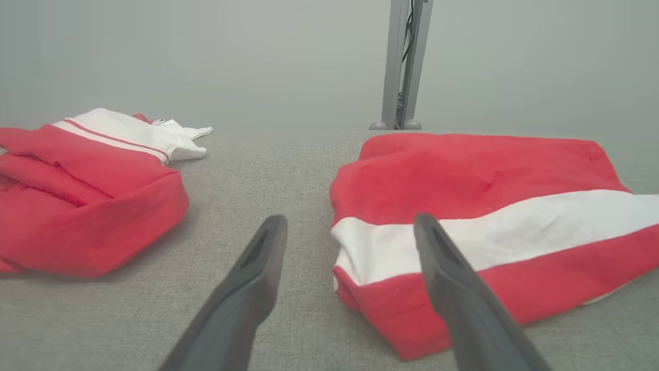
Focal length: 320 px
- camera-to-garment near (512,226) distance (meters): 0.182
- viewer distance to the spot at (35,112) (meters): 0.664
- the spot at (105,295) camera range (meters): 0.206
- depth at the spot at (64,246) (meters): 0.197
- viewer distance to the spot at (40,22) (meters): 0.554
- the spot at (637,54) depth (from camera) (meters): 0.553
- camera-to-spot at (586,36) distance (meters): 0.542
